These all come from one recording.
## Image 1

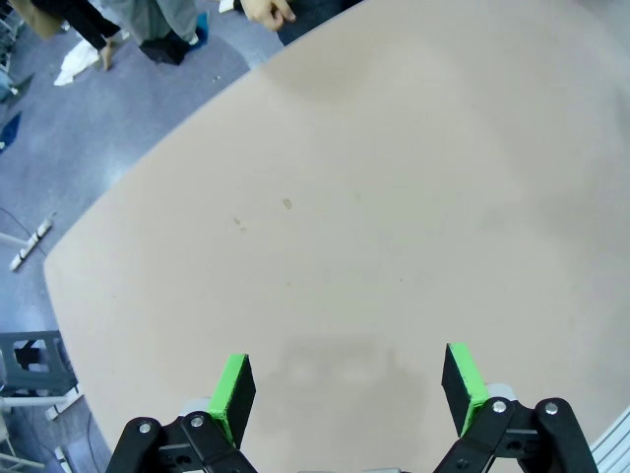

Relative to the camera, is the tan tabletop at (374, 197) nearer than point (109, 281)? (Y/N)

Y.

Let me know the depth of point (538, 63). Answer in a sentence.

The depth is 332 millimeters.

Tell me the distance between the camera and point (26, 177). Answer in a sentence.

It's 1860 millimeters away.

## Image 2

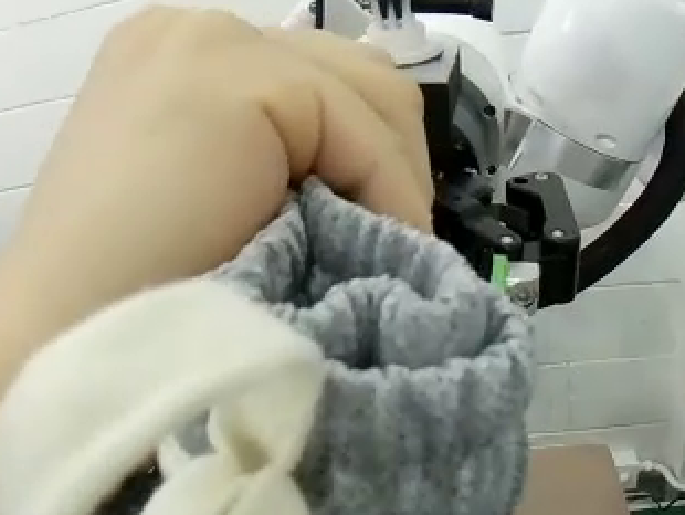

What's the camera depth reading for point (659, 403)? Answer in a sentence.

It's 1803 millimeters away.

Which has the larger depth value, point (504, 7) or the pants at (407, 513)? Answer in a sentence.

That would be point (504, 7).

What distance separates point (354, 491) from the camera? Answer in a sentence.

Its depth is about 81 millimeters.

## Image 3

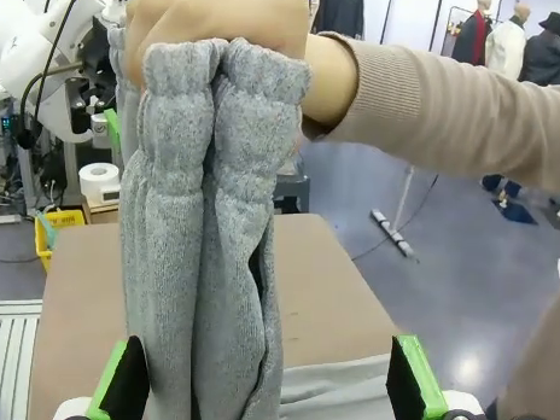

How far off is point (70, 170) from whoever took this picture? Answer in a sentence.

It's roughly 2269 millimeters from the lens.

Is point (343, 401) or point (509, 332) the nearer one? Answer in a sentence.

Point (343, 401) is in front.

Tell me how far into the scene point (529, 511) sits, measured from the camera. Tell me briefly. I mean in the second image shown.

752 millimeters from the camera.

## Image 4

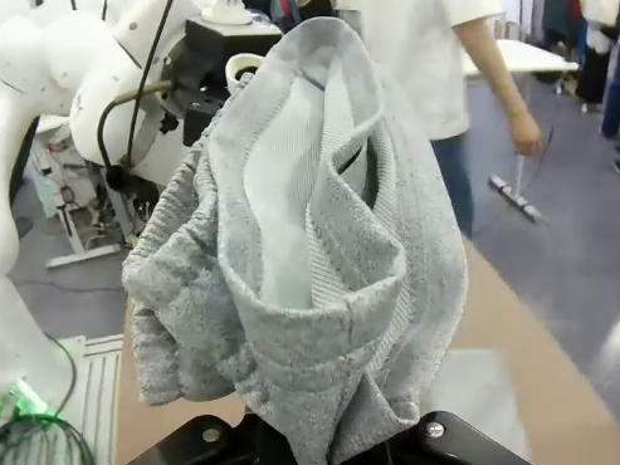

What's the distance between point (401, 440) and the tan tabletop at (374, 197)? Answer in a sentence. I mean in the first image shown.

I'd say 236 millimeters.

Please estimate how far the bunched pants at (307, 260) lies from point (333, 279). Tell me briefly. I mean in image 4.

Around 7 millimeters, point to point.

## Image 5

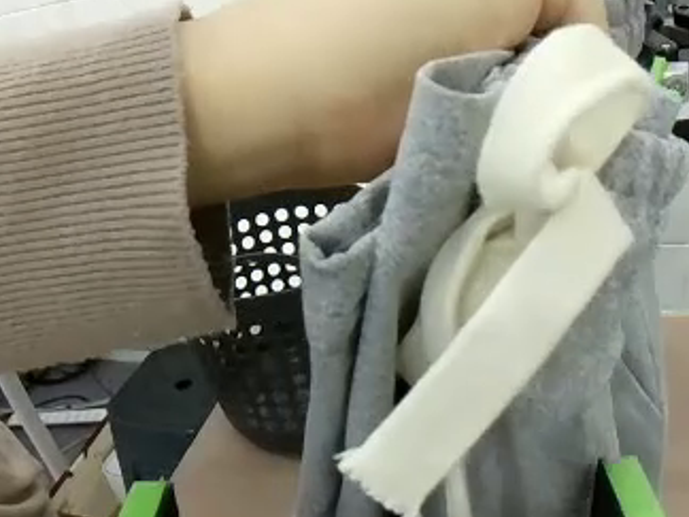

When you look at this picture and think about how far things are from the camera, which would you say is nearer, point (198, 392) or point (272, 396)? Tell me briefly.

Point (272, 396), I think.

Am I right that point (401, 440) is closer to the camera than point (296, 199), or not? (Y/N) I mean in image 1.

Y.

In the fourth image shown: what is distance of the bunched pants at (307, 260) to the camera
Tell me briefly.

97 millimeters.

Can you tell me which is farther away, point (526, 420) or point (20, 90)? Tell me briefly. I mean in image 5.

point (20, 90)

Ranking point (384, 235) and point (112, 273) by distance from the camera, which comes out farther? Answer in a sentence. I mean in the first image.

Point (112, 273) is the more distant one.

